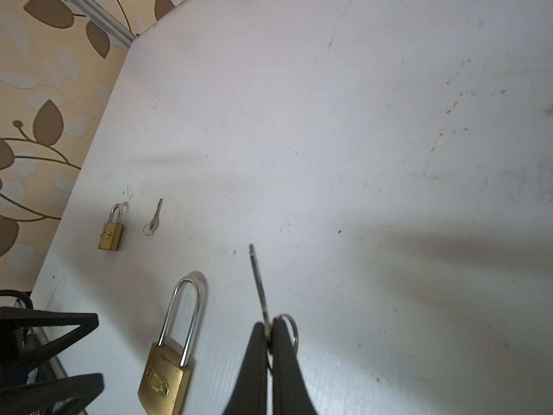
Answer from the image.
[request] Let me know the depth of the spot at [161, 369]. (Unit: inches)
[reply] around 8.5 in
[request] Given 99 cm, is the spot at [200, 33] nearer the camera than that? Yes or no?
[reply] yes
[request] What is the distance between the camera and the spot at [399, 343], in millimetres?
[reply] around 138 mm
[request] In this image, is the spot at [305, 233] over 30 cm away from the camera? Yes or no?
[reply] no
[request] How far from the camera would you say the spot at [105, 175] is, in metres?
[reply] around 0.477 m
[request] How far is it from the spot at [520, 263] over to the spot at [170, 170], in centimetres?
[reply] around 35.9 cm
